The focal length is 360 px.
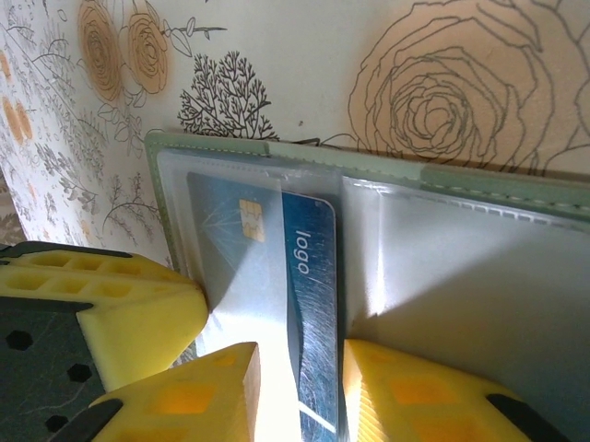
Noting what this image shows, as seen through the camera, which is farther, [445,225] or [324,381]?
[324,381]

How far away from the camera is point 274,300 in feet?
0.343

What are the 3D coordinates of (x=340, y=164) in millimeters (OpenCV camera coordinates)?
(9, -12, 79)

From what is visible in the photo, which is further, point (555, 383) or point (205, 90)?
point (205, 90)

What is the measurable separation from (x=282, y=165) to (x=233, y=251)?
0.117 feet

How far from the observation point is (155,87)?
127mm

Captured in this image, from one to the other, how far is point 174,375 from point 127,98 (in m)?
0.117

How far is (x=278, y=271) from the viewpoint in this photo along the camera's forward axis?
99 millimetres

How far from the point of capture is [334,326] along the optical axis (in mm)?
91

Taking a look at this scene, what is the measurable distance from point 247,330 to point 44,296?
2.35 inches

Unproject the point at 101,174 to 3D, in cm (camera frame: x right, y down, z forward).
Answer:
(-10.5, -2.5, 19.3)

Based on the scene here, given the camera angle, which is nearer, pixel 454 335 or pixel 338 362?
pixel 454 335

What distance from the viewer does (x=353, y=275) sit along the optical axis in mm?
85

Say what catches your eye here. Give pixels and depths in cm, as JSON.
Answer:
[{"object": "blue credit card", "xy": [309, 267], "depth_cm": 9.0}, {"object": "grey-green card holder", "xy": [371, 167], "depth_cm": 7.4}]

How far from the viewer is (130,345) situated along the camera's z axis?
0.341 feet

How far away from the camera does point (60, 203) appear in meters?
0.275

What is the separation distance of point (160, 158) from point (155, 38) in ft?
0.129

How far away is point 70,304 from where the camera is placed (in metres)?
0.098
